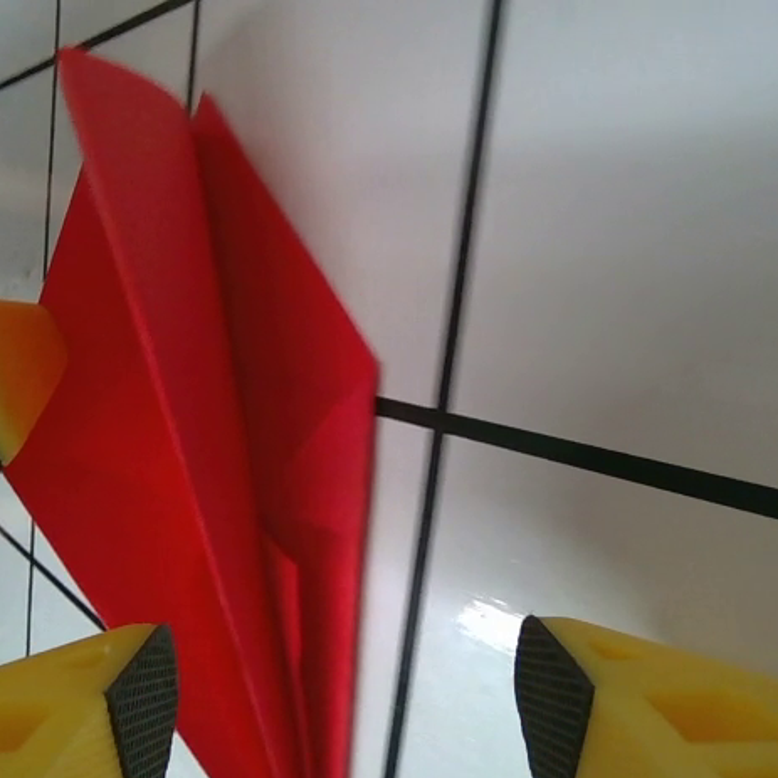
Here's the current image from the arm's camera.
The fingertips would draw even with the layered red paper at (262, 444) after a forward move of 7.3 cm.
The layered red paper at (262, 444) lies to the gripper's left.
